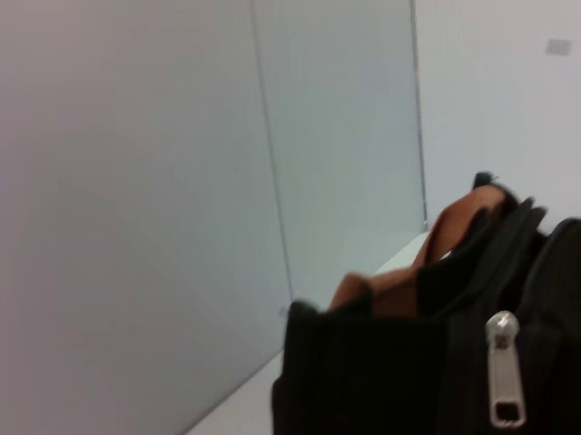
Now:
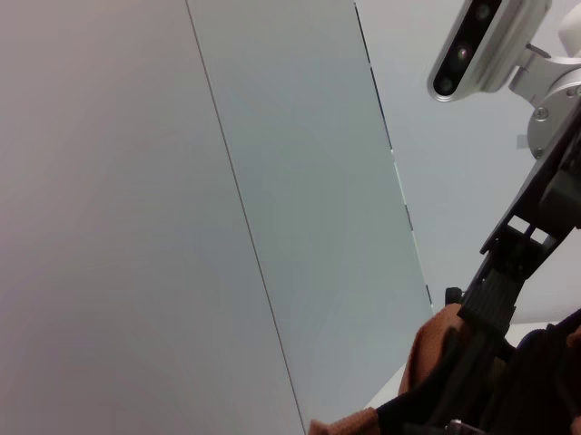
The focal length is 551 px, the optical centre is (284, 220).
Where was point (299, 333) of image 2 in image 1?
[297, 213]
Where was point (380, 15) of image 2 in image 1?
out of view
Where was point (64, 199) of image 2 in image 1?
[76, 29]
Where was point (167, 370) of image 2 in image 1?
[169, 227]
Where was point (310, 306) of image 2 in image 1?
[311, 189]
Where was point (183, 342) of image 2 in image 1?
[187, 203]
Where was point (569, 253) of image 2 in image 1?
[572, 169]
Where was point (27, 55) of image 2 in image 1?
out of view
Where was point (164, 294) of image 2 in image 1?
[172, 151]
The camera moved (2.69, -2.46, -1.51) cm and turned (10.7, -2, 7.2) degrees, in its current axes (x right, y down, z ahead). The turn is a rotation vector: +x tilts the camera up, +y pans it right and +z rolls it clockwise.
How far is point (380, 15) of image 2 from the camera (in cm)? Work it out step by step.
Same point in image 1: out of view, so can't triangulate
Depth: about 86.6 cm
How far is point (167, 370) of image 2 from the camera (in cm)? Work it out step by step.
Same point in image 1: (169, 227)
Lens distortion: small
Corrected for the turn = (169, 227) rotated by (-10.7, 2, -7.2) degrees = (195, 344)
Shift in x = 195 - 167 = 28 px
Pixels from centre = 195 - 284 = -89 px
Depth = (focal length * move right - pixels from centre * move ahead) / shift = (551 * 2.69 - (-89) * (-1.51)) / 28 = (1482.19 - 134.39) / 28 = 1347.8 / 28 = 48.1 cm
